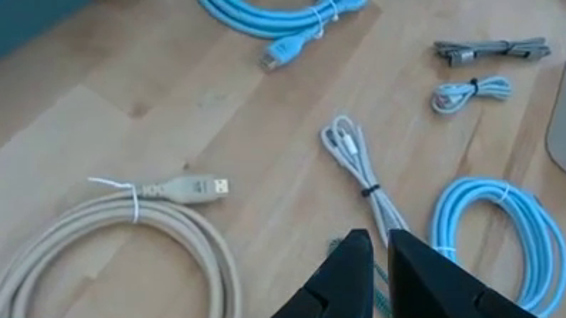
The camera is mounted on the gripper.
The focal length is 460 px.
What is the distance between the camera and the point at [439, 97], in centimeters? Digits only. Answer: 42.6
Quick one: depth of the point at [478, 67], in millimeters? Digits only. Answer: 477
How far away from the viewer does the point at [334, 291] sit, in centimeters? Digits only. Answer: 7.2
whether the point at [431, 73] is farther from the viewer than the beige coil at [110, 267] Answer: Yes
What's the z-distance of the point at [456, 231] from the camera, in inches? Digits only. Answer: 15.3
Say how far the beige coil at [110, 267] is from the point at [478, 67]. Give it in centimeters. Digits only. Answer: 39.9
